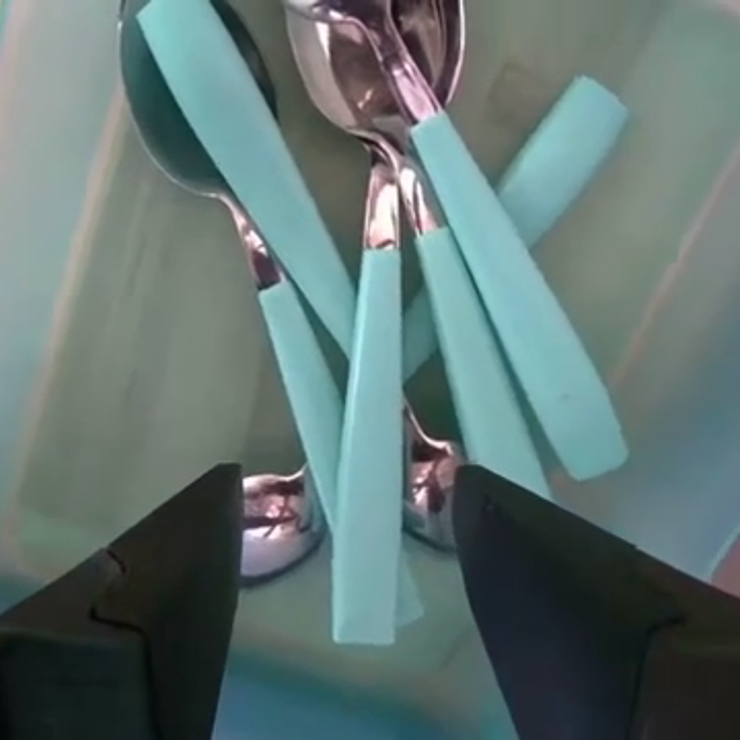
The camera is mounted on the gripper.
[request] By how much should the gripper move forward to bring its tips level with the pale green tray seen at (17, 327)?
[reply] 0.102 m more.
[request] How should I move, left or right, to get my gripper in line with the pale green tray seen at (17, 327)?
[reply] Pretty sure it's left.
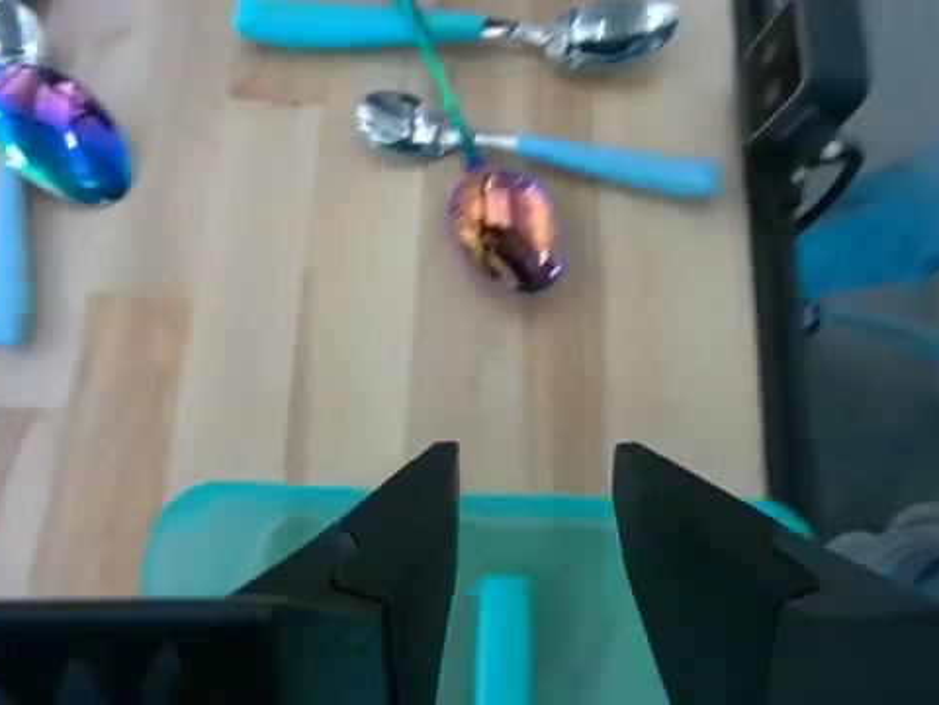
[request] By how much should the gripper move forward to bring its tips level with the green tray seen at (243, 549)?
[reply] 0.099 m more.
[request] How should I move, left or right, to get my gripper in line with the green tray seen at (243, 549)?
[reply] Pretty sure it's left.
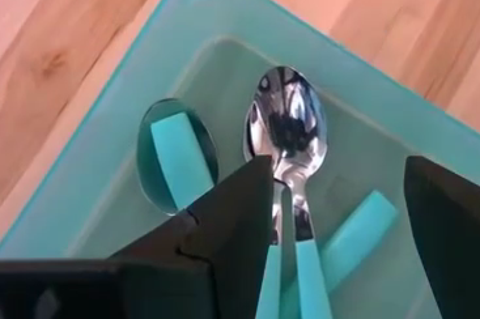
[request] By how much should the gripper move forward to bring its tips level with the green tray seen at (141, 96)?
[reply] 0.107 m more.
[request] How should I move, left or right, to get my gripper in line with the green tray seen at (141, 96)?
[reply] Pretty sure it's left.
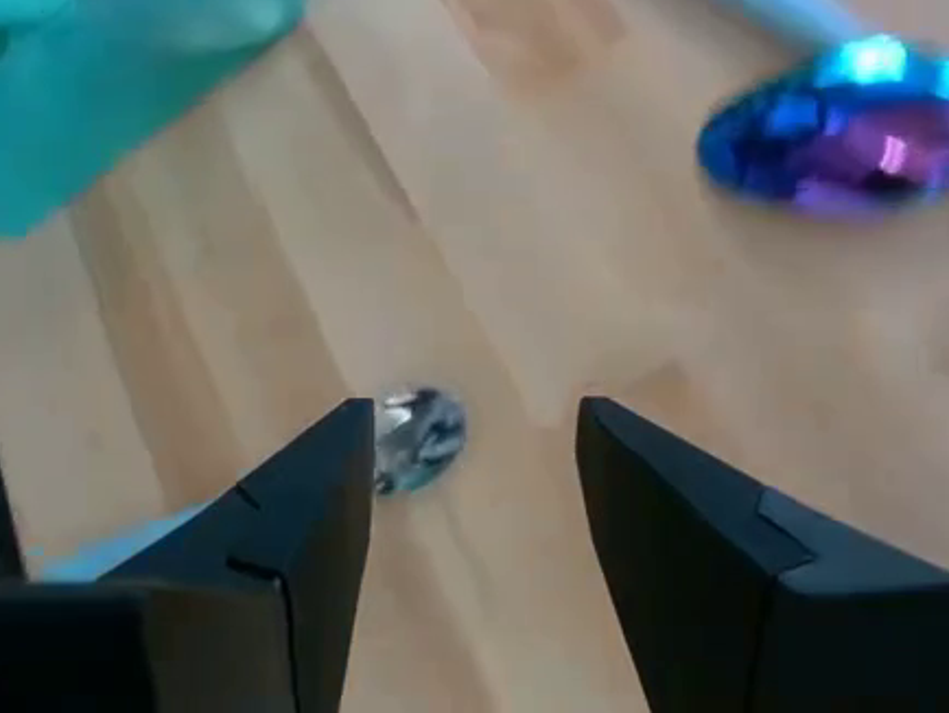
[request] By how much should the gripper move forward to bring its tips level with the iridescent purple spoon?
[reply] 0.082 m more.
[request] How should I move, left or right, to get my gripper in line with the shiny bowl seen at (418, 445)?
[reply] Pretty sure it's left.
